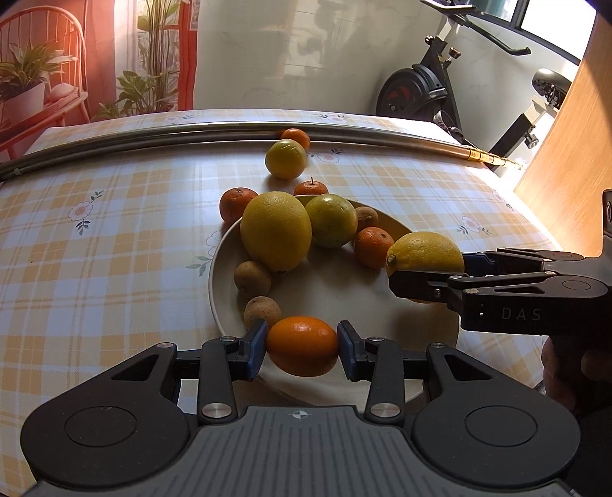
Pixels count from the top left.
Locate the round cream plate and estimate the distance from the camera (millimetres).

[226, 264], 205 mm

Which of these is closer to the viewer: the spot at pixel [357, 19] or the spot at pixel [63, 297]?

The spot at pixel [63, 297]

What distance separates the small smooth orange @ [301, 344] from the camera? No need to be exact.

Approx. 126 mm

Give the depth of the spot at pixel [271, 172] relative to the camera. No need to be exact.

Approx. 310 mm

